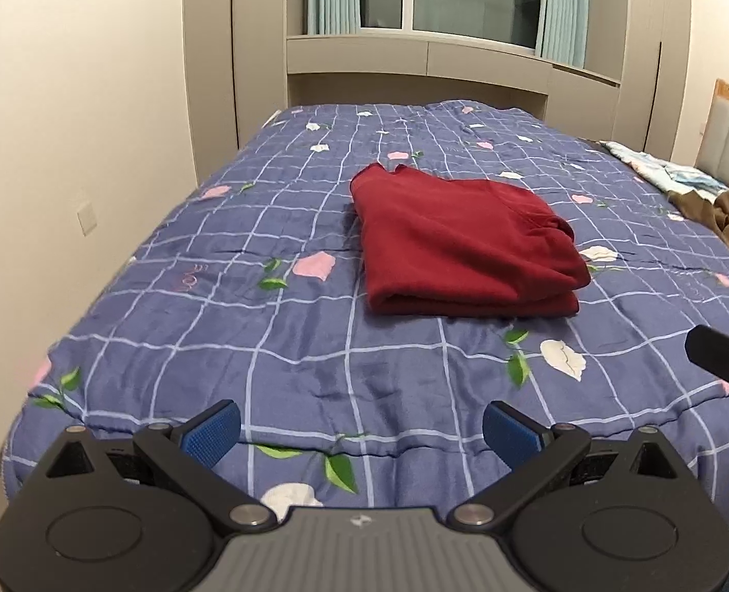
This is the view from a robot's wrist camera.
A string stretched from the blue checked quilt seen at [256, 326] to the white wall seen at [51, 161] would measure 1125 millimetres.
Measured from the camera, the surface at [667, 166] is 1030 millimetres away.
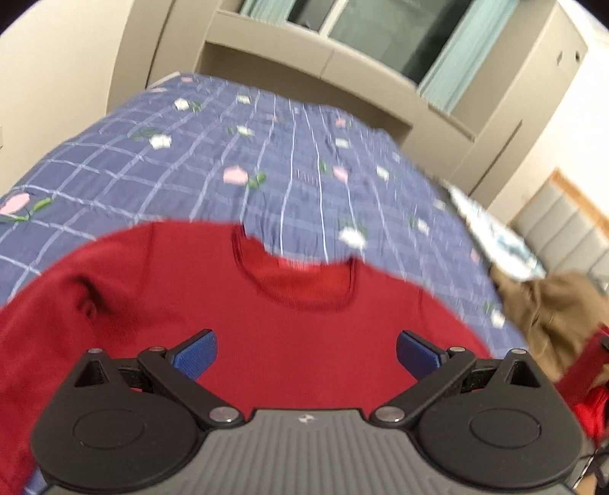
A string stretched from the surface at [437, 321] to the blue checked bedspread seen at [236, 160] would measure 437 millimetres.
Measured from the camera, the blue checked bedspread seen at [236, 160] is 491 millimetres away.
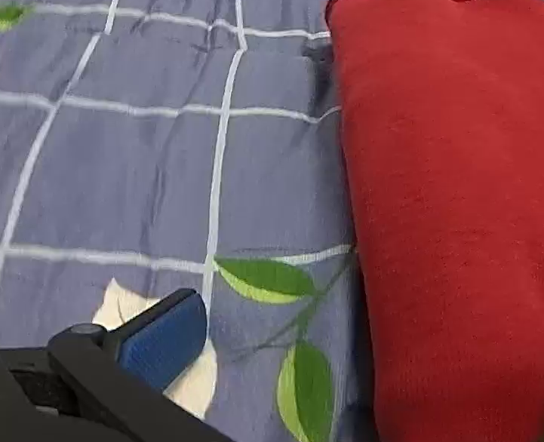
A string stretched from the surface at [354, 46] to the blue checked quilt seen at [79, 91] would measure 110 millimetres.
Measured from the camera, the blue checked quilt seen at [79, 91] is 211 millimetres away.
